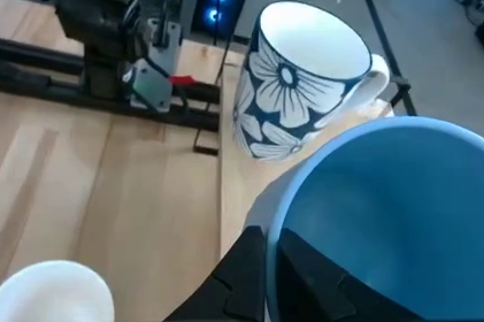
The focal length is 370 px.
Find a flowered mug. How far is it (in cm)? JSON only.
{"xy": [315, 76], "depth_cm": 23.1}
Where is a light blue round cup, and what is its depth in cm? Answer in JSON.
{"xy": [412, 202], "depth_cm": 14.7}
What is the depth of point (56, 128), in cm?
45.1
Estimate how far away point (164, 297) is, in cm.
37.8
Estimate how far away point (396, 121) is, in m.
0.111
